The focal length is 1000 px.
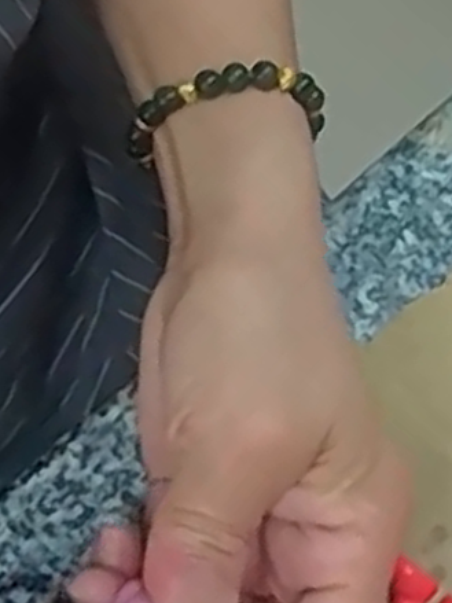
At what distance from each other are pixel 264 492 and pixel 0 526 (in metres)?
0.094

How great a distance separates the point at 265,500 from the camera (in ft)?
0.750

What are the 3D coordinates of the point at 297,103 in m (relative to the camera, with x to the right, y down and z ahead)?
(0.020, -0.055, 0.275)

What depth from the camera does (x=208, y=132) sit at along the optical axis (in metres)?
0.266

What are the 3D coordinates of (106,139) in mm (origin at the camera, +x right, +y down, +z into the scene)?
(-46, -63, 388)

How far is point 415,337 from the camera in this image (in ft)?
0.957

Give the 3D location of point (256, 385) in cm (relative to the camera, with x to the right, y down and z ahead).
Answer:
(0.7, 1.8, 22.1)

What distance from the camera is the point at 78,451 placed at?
0.290 meters

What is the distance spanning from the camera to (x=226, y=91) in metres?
0.270

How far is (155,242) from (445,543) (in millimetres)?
165

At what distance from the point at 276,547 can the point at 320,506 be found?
19 mm

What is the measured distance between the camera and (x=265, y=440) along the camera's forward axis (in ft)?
0.716

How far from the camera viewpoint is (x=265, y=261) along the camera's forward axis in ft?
0.773

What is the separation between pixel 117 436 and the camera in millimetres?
291

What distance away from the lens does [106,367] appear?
0.417m
